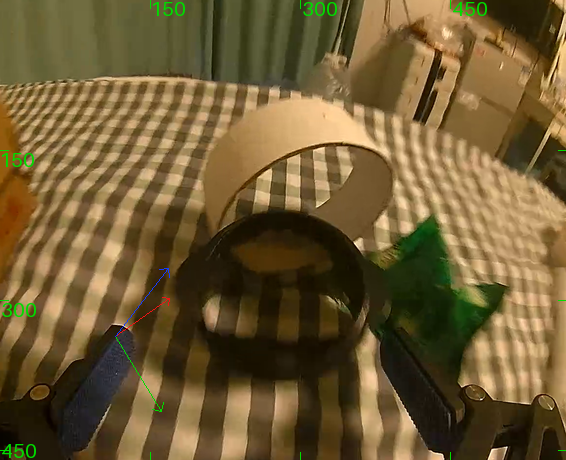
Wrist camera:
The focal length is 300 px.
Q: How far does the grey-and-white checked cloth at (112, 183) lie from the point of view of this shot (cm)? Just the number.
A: 16
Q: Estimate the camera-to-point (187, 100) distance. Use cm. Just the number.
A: 23
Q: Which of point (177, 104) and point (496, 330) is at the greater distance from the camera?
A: point (177, 104)
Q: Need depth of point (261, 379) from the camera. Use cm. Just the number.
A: 11
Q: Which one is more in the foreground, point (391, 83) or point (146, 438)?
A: point (146, 438)
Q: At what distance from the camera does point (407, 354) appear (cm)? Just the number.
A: 9
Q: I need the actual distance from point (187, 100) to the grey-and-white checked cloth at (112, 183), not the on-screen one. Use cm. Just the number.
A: 11
